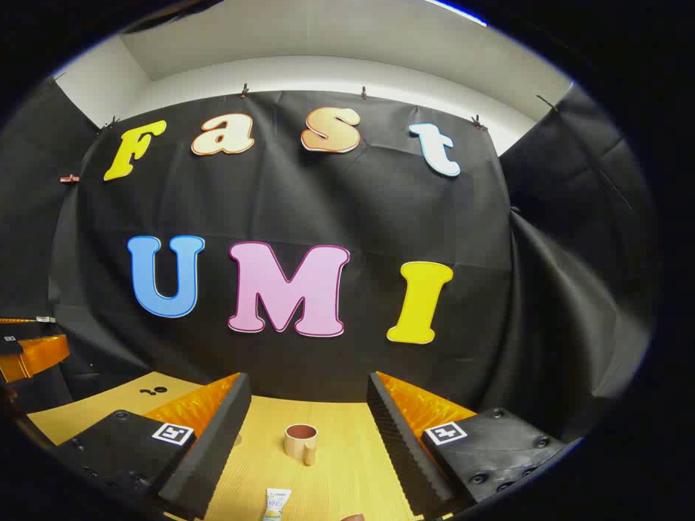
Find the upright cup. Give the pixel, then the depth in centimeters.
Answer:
(300, 442), 38.2 centimeters

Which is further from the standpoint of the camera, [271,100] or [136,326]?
[271,100]

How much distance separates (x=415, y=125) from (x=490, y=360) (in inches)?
41.04

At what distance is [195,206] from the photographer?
2.018 ft

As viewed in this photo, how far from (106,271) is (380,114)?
1.179 m

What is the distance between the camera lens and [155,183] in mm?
572

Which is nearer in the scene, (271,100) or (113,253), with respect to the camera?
(113,253)

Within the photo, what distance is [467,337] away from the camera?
739mm

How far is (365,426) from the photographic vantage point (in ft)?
1.766

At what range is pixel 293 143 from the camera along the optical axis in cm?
66.9

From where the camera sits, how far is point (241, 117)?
639 millimetres

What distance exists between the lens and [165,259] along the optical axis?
591mm

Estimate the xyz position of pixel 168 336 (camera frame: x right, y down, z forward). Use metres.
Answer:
(-0.575, 0.283, 0.586)

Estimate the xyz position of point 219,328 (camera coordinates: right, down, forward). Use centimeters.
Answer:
(-38.2, 23.5, 62.6)

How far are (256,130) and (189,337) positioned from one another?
0.809 m

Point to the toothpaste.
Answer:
(276, 509)

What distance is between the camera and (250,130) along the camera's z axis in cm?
64.8

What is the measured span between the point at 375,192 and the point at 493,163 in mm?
579
